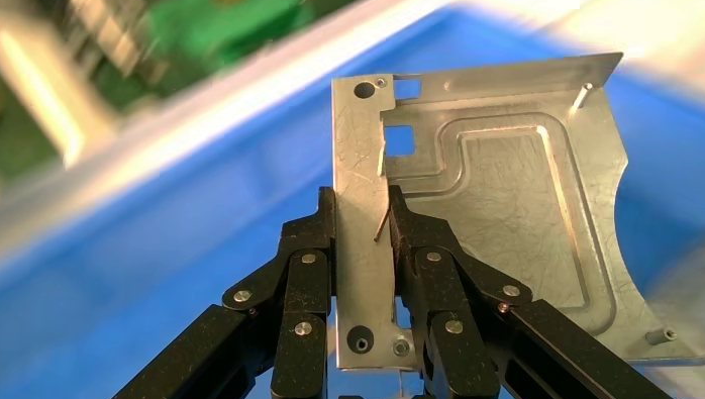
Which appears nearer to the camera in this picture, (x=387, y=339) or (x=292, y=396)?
(x=292, y=396)

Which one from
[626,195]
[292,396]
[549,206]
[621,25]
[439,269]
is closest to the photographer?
[292,396]

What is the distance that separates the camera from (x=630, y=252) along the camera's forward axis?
11.05 inches

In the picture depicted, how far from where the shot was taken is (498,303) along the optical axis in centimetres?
10.6

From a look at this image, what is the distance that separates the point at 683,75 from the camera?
403mm

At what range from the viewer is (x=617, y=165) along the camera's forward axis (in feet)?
0.602

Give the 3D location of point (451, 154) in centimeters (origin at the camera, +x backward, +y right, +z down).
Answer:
(-19.1, 4.2, -2.0)

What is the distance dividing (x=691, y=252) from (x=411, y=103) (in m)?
0.211

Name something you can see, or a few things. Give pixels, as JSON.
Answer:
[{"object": "silver-grey bracket", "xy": [507, 197]}, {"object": "blue bin", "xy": [154, 278]}]

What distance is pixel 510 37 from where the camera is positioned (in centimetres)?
32.3

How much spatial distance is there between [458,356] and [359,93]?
0.121 metres

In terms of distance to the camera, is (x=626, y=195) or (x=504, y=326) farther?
(x=626, y=195)

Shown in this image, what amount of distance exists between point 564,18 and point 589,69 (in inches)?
13.78

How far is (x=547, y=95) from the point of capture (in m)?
0.197

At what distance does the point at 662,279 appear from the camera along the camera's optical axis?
10.61 inches

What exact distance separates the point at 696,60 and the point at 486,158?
36.1 centimetres

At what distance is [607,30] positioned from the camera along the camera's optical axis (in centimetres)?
45.9

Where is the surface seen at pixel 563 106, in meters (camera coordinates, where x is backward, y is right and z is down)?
(-0.195, 0.091, -0.041)
